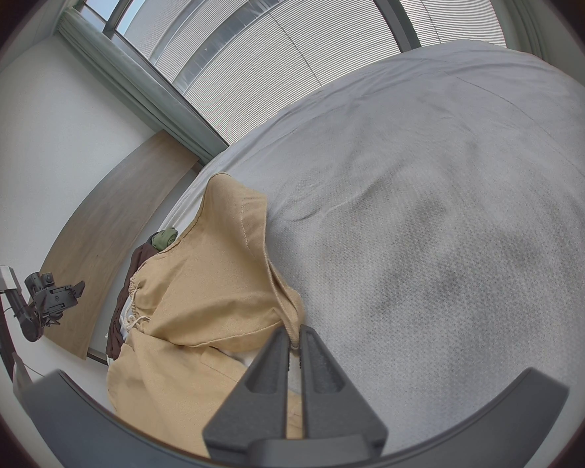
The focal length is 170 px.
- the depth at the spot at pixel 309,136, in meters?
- 0.292 m
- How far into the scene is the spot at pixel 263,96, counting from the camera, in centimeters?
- 93.1 cm
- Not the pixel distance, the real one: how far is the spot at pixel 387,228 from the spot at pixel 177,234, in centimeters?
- 58.5 cm
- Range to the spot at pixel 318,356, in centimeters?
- 6.3 cm
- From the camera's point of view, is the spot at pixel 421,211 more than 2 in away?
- Yes
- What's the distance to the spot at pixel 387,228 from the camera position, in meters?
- 0.101 m
